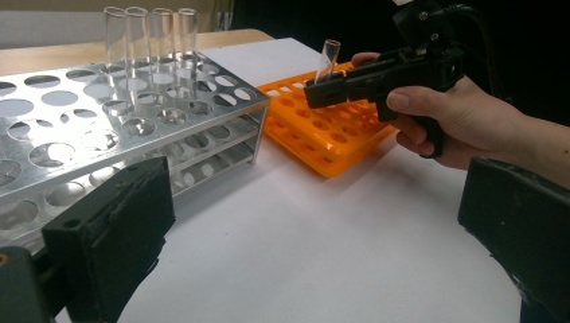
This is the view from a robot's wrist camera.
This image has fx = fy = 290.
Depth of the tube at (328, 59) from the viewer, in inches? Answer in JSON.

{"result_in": 10.9}

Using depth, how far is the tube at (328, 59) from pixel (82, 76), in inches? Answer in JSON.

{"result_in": 8.0}

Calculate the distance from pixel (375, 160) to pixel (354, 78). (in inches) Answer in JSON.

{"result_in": 4.8}

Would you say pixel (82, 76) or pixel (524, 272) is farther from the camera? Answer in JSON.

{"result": "pixel (82, 76)"}

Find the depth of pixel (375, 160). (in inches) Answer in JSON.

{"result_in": 14.1}

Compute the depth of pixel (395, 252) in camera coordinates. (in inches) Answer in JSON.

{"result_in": 10.0}

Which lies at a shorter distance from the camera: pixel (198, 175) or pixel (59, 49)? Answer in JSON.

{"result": "pixel (198, 175)"}

